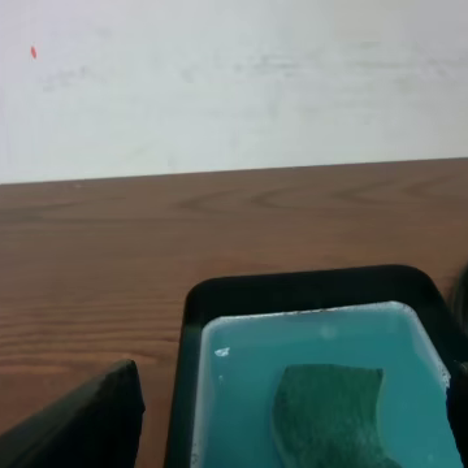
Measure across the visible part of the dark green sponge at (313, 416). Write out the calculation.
Real span ≈ 5.9 cm
Edges: (272, 416), (376, 416)
Span in pixels = 376 − 272 = 104 px
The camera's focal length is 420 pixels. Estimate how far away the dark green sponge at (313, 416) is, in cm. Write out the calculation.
Distance = focal length × real span / span in pixels = 420 × 5.9 / 104 = 23.8 cm
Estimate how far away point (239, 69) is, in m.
0.534
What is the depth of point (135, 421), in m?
0.095
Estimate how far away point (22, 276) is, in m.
0.393
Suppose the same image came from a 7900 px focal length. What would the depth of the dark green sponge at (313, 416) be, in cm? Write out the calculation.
Distance = focal length × real span / span in pixels = 7900 × 5.9 / 104 = 448.2 cm
